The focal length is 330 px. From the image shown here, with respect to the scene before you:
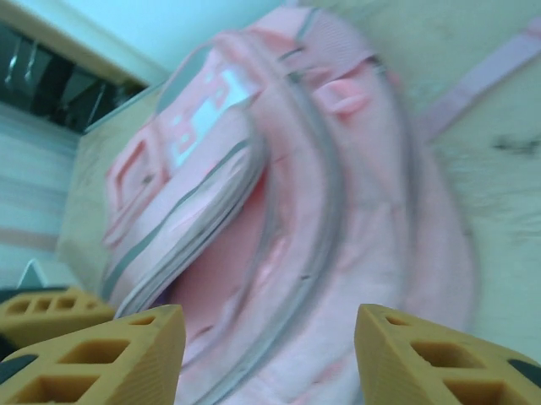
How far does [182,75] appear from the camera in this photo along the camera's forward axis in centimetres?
39.0

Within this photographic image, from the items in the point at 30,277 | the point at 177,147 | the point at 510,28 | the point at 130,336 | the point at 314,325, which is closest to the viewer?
the point at 130,336

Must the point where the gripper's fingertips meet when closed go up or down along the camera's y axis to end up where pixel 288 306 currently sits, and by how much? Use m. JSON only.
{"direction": "down", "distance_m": 0.033}

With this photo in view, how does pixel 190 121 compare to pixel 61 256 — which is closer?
pixel 190 121

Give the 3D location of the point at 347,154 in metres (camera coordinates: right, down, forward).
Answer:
(0.056, -0.032, 0.235)

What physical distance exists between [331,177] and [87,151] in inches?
26.73

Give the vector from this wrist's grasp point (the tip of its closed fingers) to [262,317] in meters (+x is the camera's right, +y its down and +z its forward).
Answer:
(-0.005, 0.042, 0.120)

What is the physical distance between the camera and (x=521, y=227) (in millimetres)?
229

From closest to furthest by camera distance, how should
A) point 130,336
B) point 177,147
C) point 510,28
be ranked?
1. point 130,336
2. point 510,28
3. point 177,147

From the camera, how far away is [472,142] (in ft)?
0.861

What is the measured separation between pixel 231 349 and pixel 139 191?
20.8cm

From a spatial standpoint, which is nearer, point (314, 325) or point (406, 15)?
point (314, 325)

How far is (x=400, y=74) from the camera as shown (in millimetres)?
316

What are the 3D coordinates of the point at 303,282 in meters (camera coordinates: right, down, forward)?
(0.022, 0.053, 0.214)

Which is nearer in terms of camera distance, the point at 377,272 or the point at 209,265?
the point at 377,272

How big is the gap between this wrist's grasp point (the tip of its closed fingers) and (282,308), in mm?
122

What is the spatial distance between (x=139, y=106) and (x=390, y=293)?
1.929 ft

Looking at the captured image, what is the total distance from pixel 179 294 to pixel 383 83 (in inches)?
9.34

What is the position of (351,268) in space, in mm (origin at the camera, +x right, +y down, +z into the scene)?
(53, 43, 211)

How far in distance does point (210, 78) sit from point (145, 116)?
1.004ft

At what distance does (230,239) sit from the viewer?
26.5 cm

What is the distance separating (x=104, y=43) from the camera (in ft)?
1.988

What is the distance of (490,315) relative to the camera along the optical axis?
0.742 feet

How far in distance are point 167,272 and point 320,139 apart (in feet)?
0.530

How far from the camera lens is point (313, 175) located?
22.9 cm

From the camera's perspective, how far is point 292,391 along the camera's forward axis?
19.8 centimetres

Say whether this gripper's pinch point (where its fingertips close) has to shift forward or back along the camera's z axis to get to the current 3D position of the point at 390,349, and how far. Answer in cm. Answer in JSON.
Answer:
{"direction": "back", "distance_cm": 2.4}
